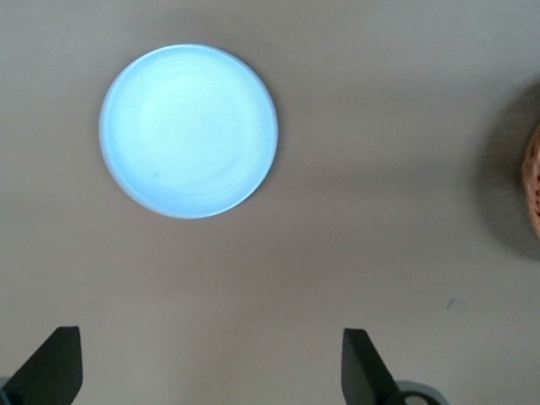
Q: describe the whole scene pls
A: A wrist camera looks down at a mostly bare grey-beige surface with a round light blue object on the upper left. Part of a brownish-orange woven item shows at the right edge, with a shadow beside it. Two dark gripper fingers poke in from the bottom.
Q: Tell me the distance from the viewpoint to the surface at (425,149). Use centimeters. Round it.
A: Around 55 centimeters.
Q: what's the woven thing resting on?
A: the plain grey-beige surface
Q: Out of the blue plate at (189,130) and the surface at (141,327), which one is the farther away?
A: The surface at (141,327).
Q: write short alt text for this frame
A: A light blue plate on a plain grey-beige surface, with dark gripper fingers at the bottom edge and a woven item at the right.
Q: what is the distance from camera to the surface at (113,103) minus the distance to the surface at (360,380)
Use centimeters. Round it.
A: Around 36 centimeters.
